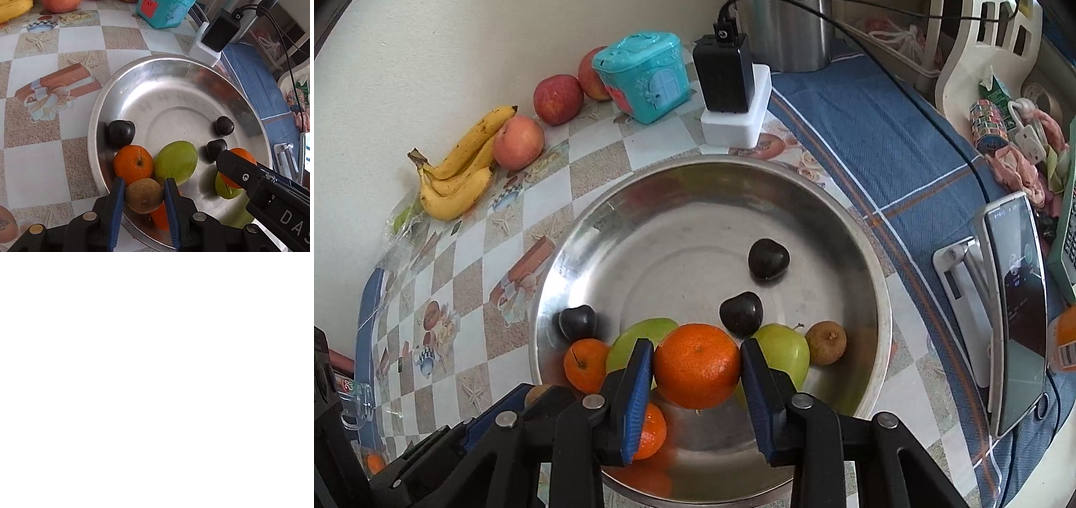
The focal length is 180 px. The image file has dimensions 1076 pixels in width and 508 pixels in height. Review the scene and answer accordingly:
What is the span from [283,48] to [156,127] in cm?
56.9

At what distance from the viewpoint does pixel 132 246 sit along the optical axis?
142mm

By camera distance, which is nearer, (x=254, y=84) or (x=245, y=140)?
(x=245, y=140)

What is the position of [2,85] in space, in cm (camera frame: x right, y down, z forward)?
(-18.3, -5.4, 15.5)

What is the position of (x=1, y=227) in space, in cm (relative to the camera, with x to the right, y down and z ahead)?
(-14.4, 9.4, 10.1)

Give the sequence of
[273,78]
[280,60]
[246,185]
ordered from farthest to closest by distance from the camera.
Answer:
[280,60] → [273,78] → [246,185]

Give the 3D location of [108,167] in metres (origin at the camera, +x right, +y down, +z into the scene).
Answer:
(-0.041, 0.037, 0.151)

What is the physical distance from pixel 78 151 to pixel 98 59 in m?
0.125

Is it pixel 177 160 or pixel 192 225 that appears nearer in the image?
pixel 192 225

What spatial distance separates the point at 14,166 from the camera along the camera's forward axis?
0.132m

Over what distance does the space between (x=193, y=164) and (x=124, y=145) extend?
2.65 inches

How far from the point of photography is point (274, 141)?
285mm

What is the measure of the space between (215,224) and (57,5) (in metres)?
0.338

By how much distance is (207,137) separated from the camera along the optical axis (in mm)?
226

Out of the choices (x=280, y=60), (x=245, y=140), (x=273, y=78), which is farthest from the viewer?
(x=280, y=60)

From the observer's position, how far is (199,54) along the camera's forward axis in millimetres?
277

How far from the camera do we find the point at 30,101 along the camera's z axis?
163mm

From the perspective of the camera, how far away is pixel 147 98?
8.50 inches

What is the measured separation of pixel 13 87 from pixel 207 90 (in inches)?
10.18

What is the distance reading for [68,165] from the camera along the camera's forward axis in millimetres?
154

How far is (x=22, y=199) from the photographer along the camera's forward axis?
0.404ft

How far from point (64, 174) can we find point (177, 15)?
306 mm

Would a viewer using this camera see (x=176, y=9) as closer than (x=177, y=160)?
No
